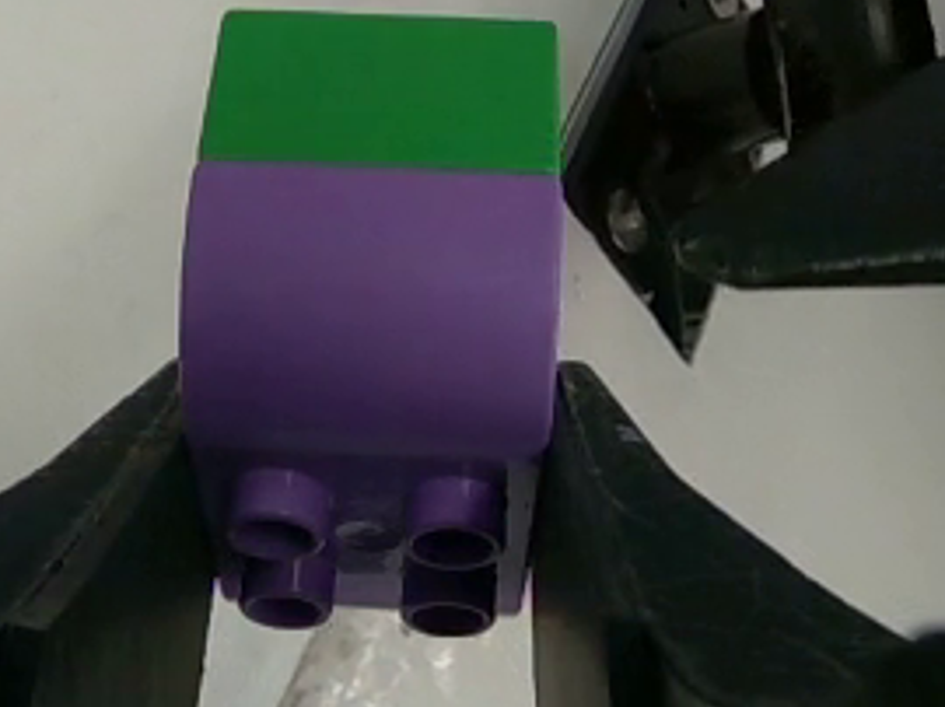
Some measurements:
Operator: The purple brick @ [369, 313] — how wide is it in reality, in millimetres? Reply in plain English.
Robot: The physical width of the purple brick @ [369, 313] comes out to 30 mm.
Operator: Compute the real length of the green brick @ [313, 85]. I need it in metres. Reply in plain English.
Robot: End to end, the green brick @ [313, 85] spans about 0.030 m.
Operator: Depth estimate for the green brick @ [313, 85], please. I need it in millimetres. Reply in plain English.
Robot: The camera sees the green brick @ [313, 85] at a depth of 121 mm.
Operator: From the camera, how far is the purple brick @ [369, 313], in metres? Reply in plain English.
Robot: The purple brick @ [369, 313] lies at roughly 0.111 m from the camera.
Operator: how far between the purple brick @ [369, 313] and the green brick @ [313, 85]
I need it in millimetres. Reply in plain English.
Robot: distance from the purple brick @ [369, 313] to the green brick @ [313, 85] is roughly 22 mm
